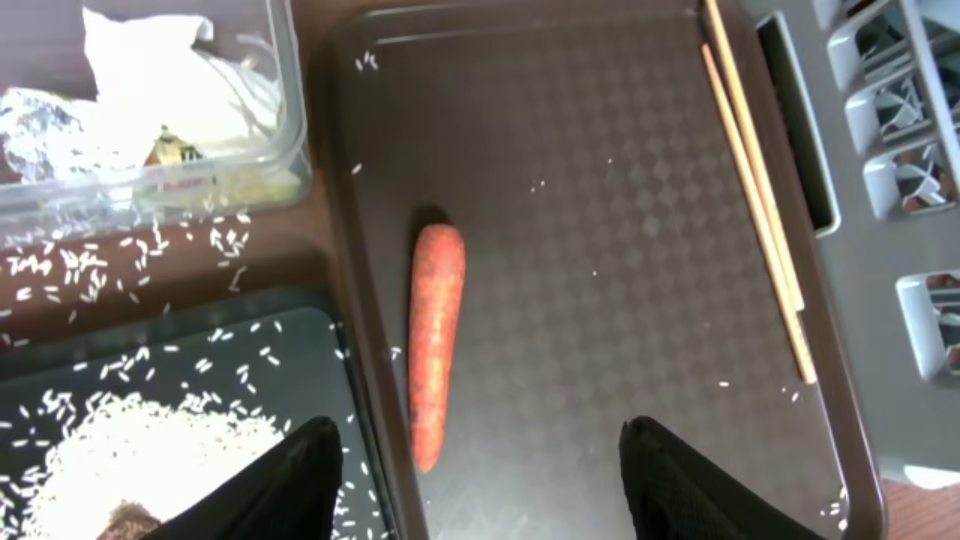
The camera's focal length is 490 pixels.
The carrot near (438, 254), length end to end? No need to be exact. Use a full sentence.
The estimated length of the carrot near (438, 254) is 13 cm.
